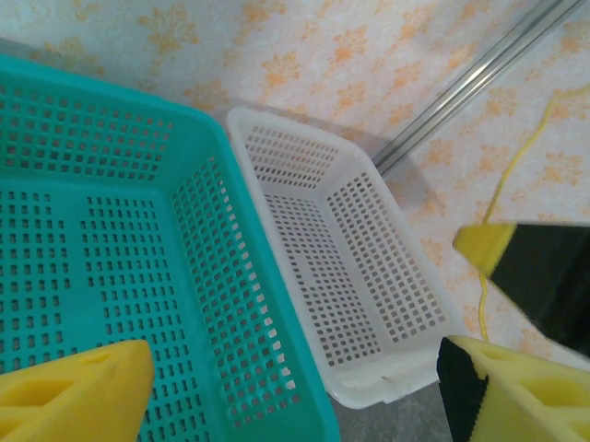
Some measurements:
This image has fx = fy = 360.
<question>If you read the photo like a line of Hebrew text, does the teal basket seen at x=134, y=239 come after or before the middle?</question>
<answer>after</answer>
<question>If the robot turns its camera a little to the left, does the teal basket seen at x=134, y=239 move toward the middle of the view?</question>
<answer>yes</answer>
